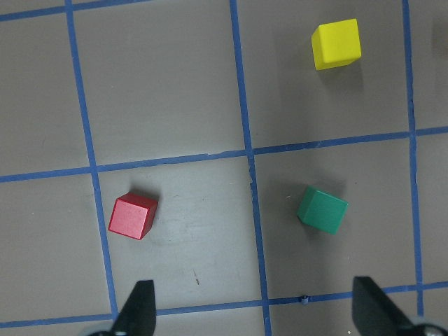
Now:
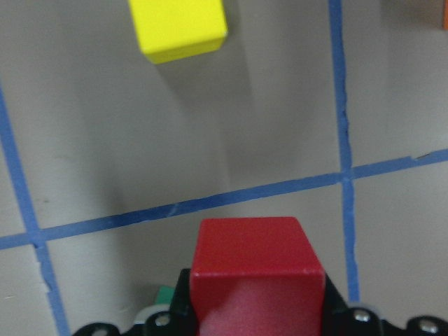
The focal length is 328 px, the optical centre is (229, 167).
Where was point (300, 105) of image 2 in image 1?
[389, 94]
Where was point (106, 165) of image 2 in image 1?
[289, 118]
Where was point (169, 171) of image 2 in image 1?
[319, 123]
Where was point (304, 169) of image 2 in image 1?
[389, 127]
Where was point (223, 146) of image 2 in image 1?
[348, 112]
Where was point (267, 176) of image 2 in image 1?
[369, 129]
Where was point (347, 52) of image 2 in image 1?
[414, 69]
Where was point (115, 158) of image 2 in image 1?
[294, 114]
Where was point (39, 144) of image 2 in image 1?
[260, 105]
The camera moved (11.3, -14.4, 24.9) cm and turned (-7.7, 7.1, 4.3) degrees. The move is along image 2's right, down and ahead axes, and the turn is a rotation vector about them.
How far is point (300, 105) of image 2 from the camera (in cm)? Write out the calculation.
Same point in image 1: (389, 94)
Lens distortion: small
Corrected for the turn = (389, 94) rotated by (7.7, -7.1, -4.3) degrees = (339, 41)
Parallax in y = 41 - 105 = -64 px
Pixels from centre = 41 - 167 = -126 px
Depth = (focal length × move down - pixels from centre × move ahead) / parallax = (328 × (-14.4) - (-126) × 24.9) / (-64) = (-4723.2 - (-3137.4)) / (-64) = -1585.8 / (-64) = 24.8 cm
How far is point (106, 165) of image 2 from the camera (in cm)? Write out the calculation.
Same point in image 1: (289, 118)
Lens distortion: small
Corrected for the turn = (289, 118) rotated by (7.7, -7.1, -4.3) degrees = (243, 70)
Parallax in x = 243 - 106 = 137 px
Pixels from centre = 243 - 229 = 14 px
Depth = (focal length × move right - pixels from centre × move ahead) / parallax = (328 × 11.3 - 14 × 24.9) / 137 = (3706.4 - 348.6) / 137 = 3357.8 / 137 = 24.5 cm
